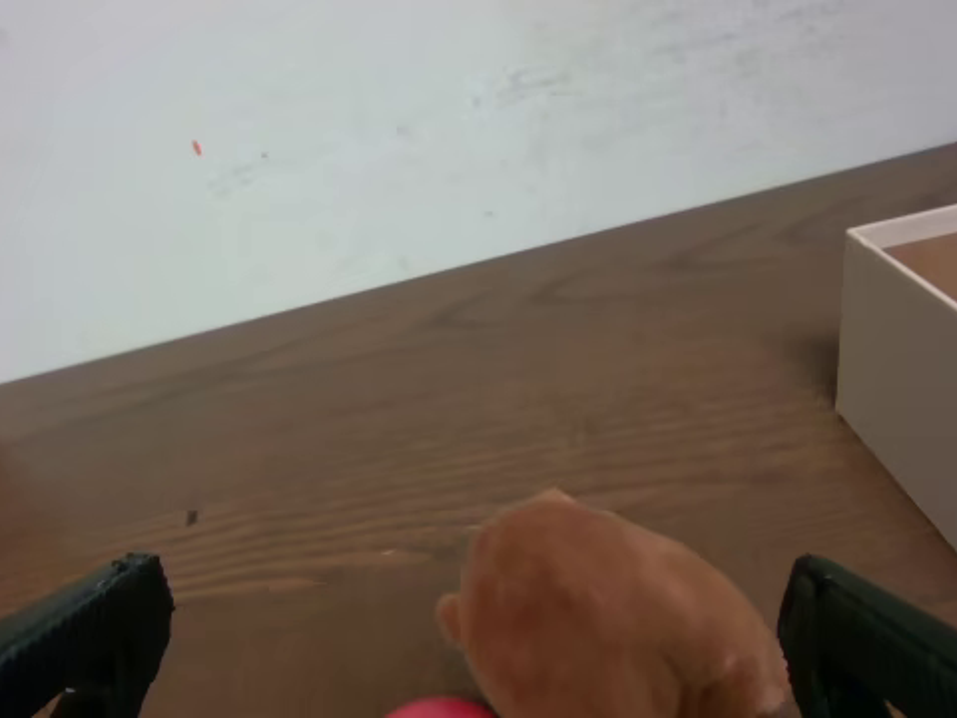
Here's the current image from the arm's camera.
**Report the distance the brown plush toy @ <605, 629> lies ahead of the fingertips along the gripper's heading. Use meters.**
0.058

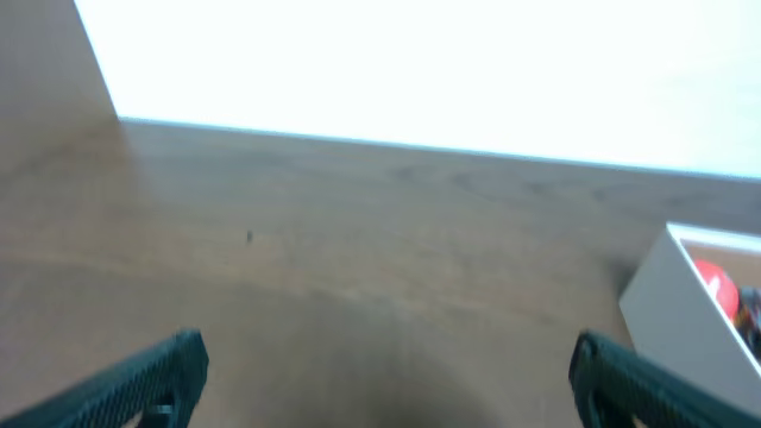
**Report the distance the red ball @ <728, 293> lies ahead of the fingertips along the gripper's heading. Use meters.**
0.178

